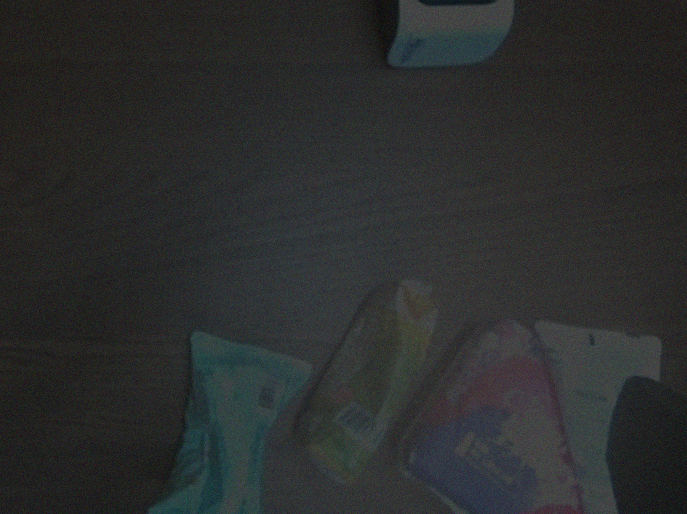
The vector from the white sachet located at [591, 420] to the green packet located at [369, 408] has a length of 0.17 meters.
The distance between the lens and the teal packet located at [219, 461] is 0.41 meters.
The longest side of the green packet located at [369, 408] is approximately 0.14 meters.
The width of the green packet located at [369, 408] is 0.06 meters.
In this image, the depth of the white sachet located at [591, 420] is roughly 0.44 meters.
